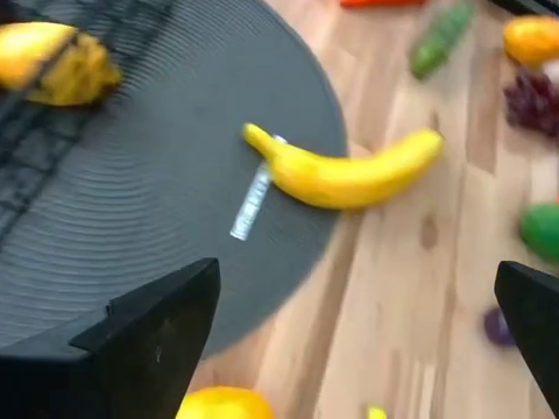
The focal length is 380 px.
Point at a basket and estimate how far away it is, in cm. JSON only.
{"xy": [15, 147], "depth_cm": 24.3}
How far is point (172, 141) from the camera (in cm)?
28.5
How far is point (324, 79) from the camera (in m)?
0.363
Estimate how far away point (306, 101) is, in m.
0.345
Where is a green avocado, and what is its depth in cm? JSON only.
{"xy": [556, 236], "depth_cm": 35.0}
